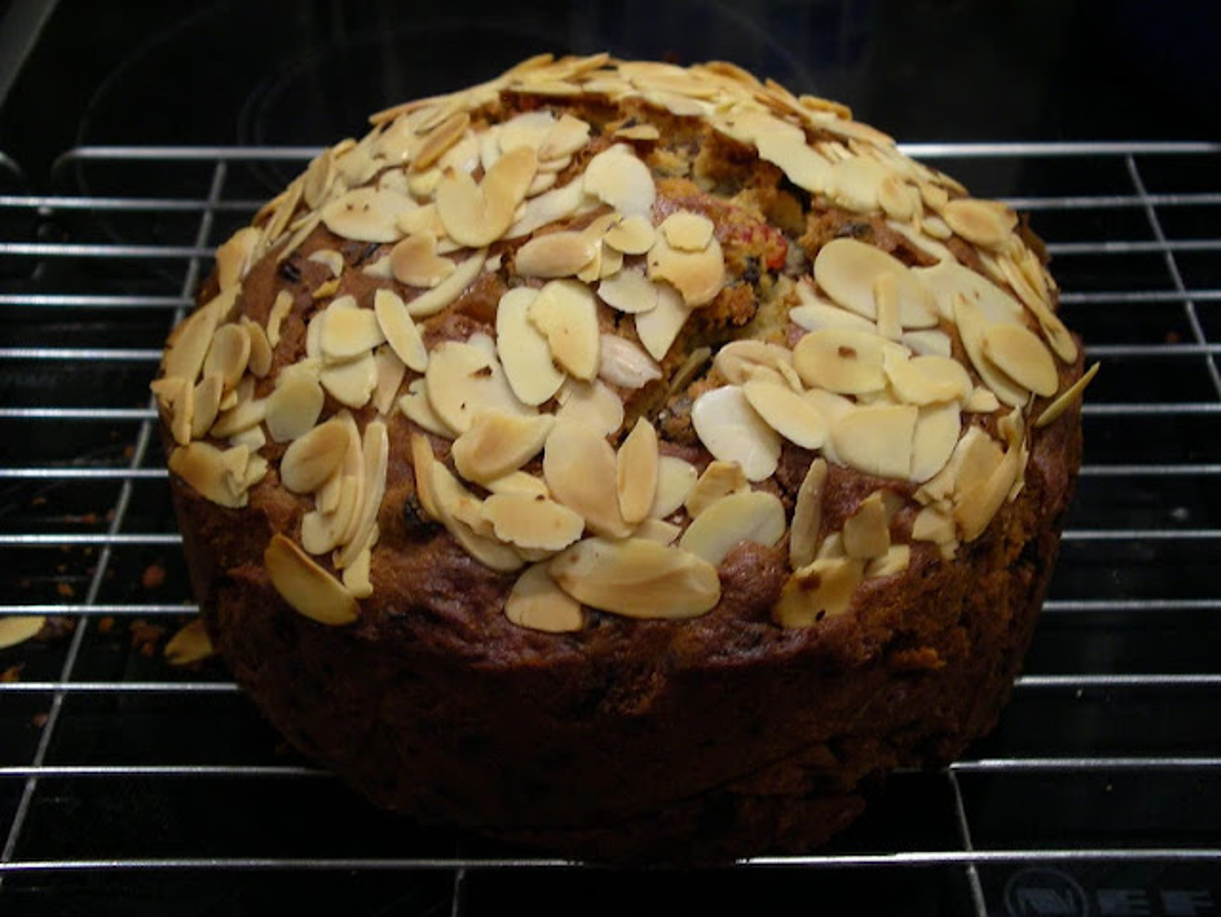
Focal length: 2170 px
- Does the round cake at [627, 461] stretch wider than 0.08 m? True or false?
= True
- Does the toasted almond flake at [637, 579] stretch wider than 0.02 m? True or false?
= False
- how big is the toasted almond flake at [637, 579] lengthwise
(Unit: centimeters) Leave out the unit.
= 2.2
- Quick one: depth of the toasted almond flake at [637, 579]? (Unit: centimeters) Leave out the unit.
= 27.7
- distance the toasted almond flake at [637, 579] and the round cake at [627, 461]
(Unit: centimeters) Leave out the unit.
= 1.6
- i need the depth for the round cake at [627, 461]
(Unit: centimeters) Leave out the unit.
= 28.3
